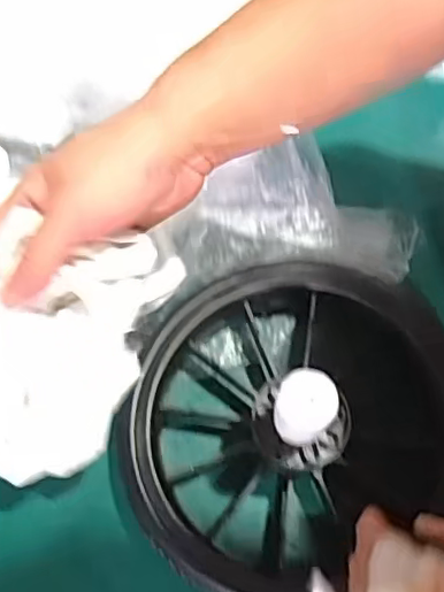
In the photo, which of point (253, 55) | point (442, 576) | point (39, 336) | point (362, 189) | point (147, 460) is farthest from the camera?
point (362, 189)

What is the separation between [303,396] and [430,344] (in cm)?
13.5

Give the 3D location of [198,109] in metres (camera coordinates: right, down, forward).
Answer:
(-0.012, -0.090, 0.338)

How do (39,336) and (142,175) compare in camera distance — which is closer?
(142,175)

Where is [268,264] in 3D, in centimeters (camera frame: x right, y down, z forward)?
(3.2, -2.1, 48.1)

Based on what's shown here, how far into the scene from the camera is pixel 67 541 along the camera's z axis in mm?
451

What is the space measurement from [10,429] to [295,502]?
7.53 inches

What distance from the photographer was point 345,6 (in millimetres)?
320

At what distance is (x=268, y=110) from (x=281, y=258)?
0.476 ft

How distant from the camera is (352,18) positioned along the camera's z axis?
323 mm

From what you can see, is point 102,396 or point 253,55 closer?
point 253,55

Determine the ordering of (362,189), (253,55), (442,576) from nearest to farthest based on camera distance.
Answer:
1. (442,576)
2. (253,55)
3. (362,189)

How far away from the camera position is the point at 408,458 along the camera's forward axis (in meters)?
0.441

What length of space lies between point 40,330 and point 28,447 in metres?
0.077

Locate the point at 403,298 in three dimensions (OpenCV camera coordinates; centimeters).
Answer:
(12.2, 0.2, 46.3)

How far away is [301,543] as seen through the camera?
443 millimetres

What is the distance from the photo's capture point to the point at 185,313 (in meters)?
0.465

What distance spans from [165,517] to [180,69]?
263mm

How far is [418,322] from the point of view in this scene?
45.8 centimetres

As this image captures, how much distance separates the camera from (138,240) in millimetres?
376

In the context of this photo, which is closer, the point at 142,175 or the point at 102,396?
the point at 142,175

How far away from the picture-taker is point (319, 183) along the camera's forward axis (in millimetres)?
437

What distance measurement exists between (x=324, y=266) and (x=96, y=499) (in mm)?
223
